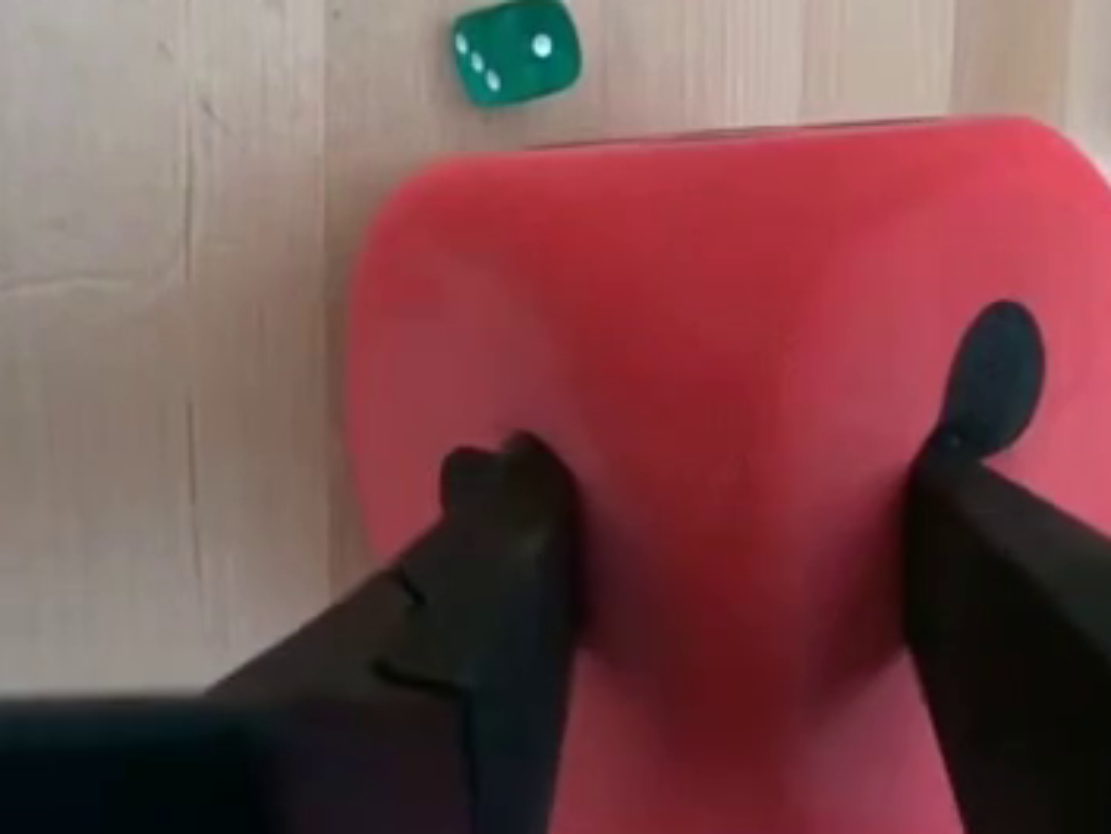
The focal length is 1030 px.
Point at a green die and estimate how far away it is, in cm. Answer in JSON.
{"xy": [514, 45], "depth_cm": 14.0}
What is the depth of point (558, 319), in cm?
9.6
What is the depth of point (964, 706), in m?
0.085
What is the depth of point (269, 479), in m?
0.128
